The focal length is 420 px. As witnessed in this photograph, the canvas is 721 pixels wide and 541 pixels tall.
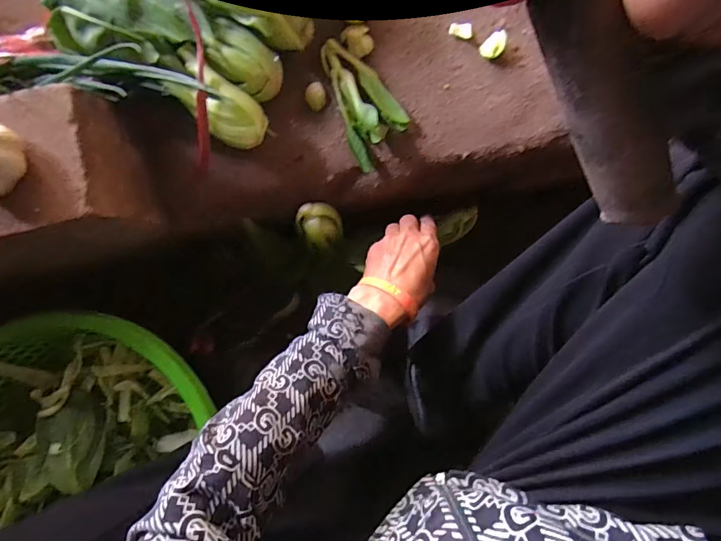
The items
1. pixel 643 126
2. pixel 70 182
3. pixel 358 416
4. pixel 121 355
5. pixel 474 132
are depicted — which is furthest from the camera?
pixel 121 355

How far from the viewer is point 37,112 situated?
1.129 feet

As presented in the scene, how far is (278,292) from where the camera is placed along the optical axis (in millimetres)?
569

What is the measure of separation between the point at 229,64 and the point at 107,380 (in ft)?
1.388

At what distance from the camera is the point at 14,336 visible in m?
0.521

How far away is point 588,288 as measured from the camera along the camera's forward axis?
0.968 feet

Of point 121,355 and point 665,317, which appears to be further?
point 121,355

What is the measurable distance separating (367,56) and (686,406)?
393 millimetres

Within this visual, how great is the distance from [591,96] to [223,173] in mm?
365

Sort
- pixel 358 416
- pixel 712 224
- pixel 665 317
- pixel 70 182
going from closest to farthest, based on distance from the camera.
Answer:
pixel 712 224
pixel 665 317
pixel 70 182
pixel 358 416

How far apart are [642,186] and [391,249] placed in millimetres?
256

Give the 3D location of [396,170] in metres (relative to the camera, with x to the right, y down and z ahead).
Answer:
(0.037, -0.104, 0.433)

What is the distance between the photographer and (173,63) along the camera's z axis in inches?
14.81

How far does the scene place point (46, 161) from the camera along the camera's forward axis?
0.339 m

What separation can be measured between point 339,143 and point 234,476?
12.33 inches

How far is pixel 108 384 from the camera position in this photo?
1.777 feet

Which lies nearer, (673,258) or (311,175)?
(673,258)

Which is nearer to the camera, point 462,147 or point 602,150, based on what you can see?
point 602,150

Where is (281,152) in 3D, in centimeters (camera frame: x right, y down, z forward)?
(-8.2, -12.2, 43.0)

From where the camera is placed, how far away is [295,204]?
0.466 metres

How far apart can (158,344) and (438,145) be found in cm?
37.2

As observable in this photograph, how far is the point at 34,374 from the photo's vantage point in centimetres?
54.7

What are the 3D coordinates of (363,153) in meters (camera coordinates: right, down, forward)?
(0.003, -0.118, 0.420)
